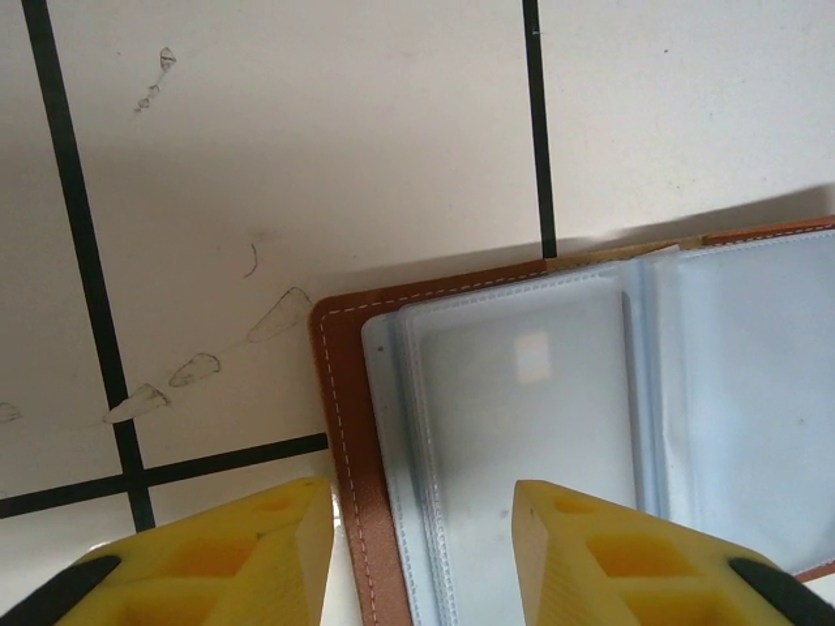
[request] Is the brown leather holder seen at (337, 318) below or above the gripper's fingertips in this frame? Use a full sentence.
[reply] The brown leather holder seen at (337, 318) appears above the gripper's fingertips in the frame.
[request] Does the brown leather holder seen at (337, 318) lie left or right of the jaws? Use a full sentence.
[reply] In the photo, the brown leather holder is found to the left of the gripper.
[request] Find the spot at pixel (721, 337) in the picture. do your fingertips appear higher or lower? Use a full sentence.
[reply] In the picture, the fingertips appear lower than the spot at pixel (721, 337).
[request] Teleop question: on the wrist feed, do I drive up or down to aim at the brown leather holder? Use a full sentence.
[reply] Pointing the TCP at the brown leather holder means moving it in the image up.
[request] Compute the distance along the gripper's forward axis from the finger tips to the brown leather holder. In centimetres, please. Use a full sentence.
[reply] The remaining forward travel before the fingers are even with the brown leather holder is 2.6cm.
